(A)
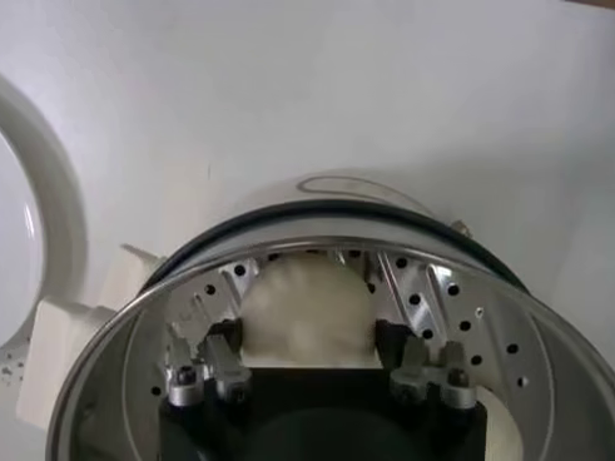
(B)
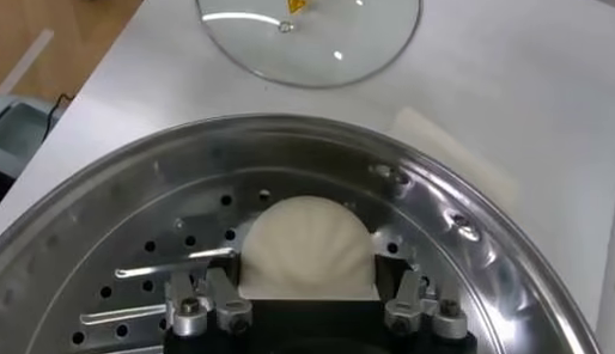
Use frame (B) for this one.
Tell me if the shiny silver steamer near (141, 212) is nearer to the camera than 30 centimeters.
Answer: Yes.
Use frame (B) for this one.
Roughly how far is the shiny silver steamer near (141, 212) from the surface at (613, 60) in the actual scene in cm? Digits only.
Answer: 59.7
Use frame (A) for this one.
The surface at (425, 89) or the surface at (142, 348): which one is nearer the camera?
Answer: surface at (142, 348)
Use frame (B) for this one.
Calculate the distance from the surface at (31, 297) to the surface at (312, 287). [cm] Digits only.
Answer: 14.7
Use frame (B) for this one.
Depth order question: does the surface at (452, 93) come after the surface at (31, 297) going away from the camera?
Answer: Yes.
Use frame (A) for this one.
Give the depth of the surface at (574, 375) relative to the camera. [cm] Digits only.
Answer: 23.4
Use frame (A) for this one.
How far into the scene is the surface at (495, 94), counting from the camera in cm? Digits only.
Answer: 36.2
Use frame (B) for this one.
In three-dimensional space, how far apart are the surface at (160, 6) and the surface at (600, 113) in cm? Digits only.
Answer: 54.9
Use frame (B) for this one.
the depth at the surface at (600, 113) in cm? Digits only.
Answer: 49.7
